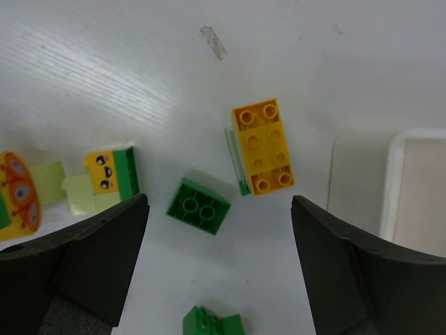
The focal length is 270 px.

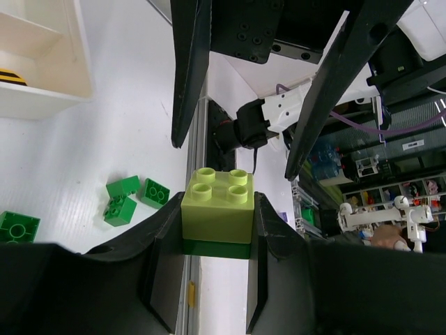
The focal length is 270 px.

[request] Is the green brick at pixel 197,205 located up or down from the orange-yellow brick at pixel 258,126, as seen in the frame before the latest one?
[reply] down
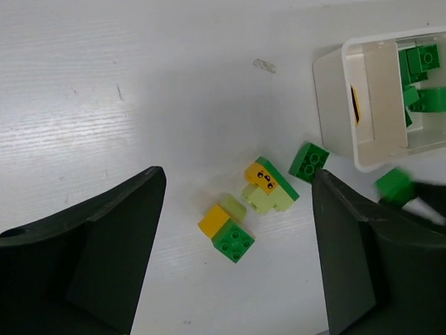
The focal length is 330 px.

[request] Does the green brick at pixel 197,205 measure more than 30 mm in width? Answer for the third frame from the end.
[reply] yes
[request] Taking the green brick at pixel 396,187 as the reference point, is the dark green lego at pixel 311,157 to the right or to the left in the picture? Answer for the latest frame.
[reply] left
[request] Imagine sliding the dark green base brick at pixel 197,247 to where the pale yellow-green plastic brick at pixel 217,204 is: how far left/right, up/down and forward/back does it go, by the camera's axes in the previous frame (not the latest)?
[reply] right: 10 mm, up: 21 mm, back: 7 mm
